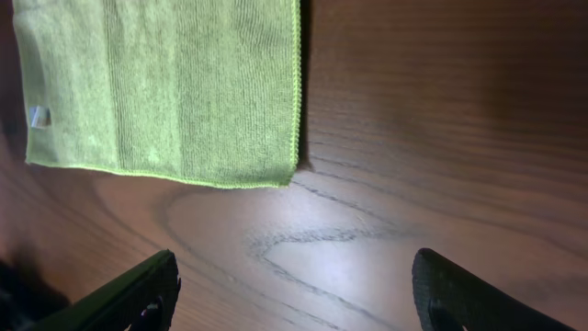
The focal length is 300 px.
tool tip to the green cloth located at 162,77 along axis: 5.9 inches
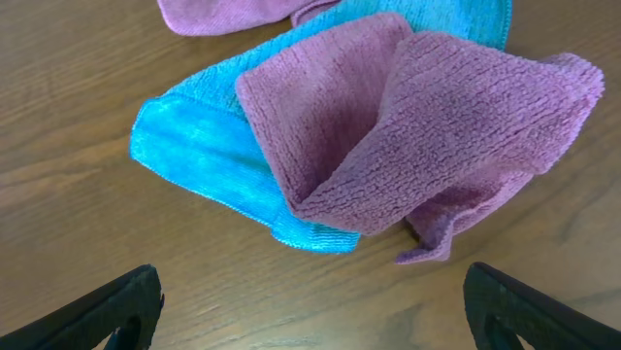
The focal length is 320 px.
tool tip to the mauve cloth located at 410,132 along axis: 2.7 inches
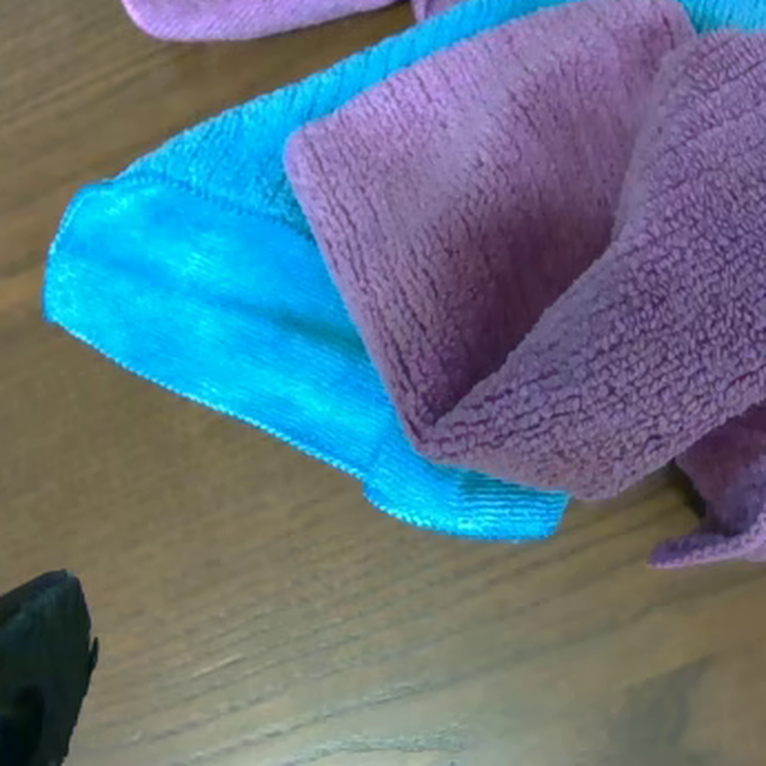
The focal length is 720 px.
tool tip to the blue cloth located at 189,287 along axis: 6.2 inches
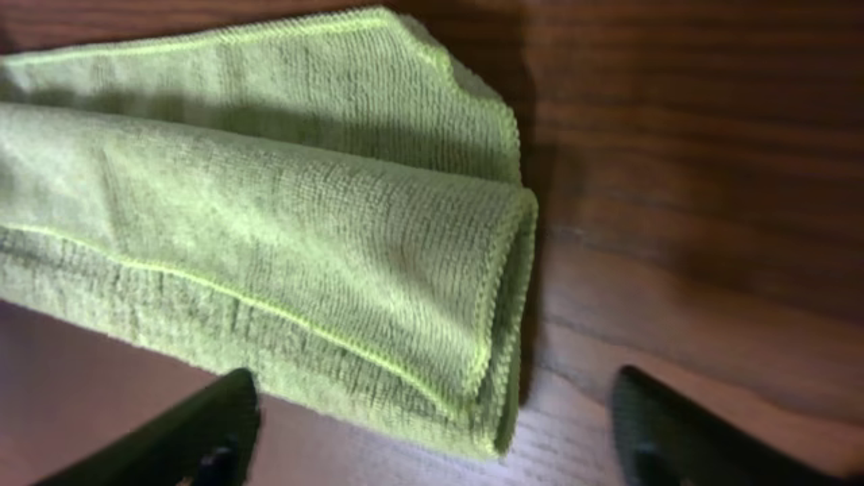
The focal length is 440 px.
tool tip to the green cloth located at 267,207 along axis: 2.1 inches
